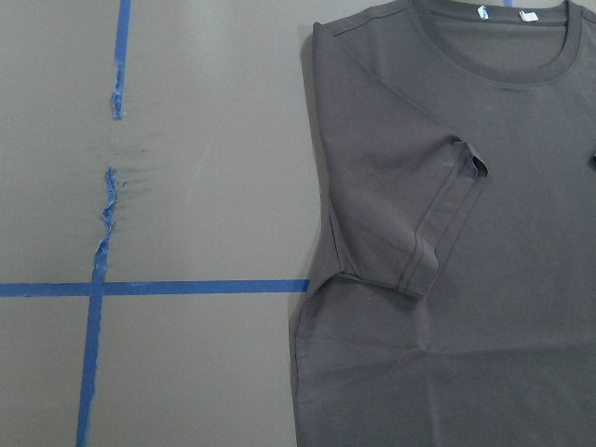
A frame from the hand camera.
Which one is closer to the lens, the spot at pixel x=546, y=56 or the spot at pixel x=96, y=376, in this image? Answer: The spot at pixel x=96, y=376.
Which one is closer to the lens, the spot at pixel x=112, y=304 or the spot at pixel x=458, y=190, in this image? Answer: The spot at pixel x=112, y=304.
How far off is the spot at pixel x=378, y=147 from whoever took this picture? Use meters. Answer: ~0.397 m.
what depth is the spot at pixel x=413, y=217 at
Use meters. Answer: ~0.379 m.
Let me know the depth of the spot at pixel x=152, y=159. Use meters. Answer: ~0.364 m.
